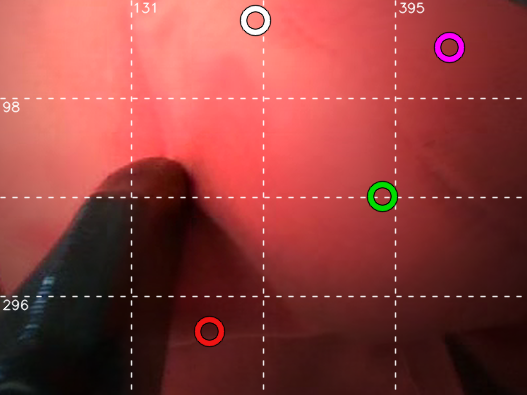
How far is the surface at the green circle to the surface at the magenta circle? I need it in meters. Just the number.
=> 0.019
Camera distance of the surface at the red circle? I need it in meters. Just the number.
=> 0.091
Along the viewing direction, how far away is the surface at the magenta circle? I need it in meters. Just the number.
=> 0.061
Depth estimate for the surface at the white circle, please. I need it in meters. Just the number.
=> 0.077
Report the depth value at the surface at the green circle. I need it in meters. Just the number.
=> 0.060
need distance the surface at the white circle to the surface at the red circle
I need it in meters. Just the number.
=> 0.051
